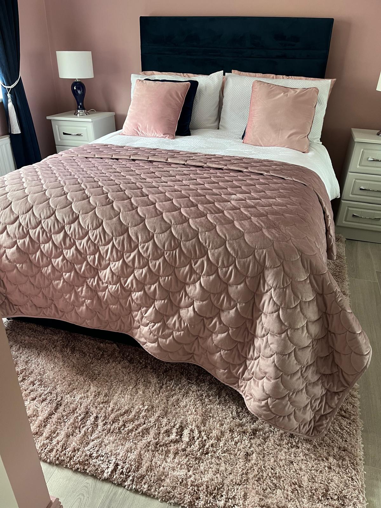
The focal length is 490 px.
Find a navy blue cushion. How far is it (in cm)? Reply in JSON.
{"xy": [185, 107], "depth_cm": 317.6}
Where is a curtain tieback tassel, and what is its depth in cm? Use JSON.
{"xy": [12, 117], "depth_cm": 354.4}
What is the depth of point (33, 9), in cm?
370.1
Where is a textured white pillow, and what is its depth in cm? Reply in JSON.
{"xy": [243, 95], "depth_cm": 317.8}
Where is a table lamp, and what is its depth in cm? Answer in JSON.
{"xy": [76, 72], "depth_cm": 356.1}
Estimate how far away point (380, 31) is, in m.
3.16
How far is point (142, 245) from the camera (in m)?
2.07
